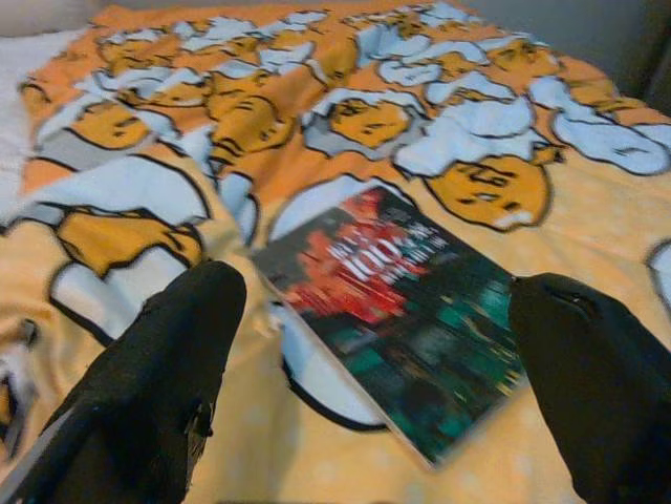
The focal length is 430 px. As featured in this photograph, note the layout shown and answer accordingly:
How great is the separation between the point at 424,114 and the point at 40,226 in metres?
0.432

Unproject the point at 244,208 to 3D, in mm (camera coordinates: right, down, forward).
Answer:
(-87, -43, 394)

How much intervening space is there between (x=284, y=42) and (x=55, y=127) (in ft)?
1.515

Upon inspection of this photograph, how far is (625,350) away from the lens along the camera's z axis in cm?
6.7

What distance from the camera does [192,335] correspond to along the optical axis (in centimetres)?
7.4

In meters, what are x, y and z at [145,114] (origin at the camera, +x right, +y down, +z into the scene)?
(-0.237, -0.172, 0.519)

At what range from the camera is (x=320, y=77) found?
2.011ft

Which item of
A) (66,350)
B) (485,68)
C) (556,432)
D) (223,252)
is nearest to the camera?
(556,432)

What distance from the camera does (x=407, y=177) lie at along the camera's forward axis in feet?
1.395

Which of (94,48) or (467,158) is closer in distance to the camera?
(467,158)

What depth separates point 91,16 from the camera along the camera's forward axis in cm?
96.3

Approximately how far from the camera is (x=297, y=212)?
386 mm

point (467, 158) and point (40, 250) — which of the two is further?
point (467, 158)

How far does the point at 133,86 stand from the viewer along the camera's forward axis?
24.14 inches

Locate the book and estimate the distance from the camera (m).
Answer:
(404,309), 0.296 m

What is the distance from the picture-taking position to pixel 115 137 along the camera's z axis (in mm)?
447

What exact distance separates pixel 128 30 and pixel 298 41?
366 mm

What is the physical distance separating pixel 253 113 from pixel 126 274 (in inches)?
11.16
